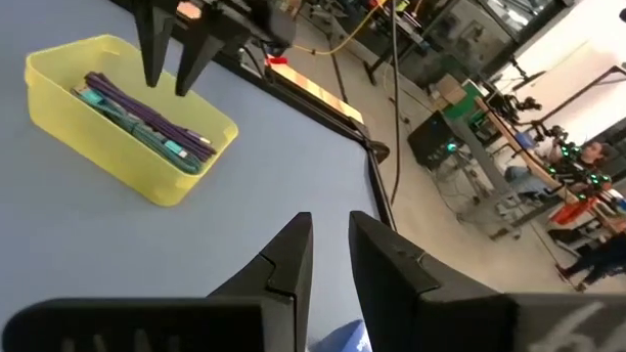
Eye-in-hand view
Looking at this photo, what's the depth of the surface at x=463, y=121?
3.522 m
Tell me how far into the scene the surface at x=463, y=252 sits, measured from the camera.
2.726 m
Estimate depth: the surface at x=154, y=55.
0.235 m
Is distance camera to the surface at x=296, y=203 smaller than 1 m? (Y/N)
Y
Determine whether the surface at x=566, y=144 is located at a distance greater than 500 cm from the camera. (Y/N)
N
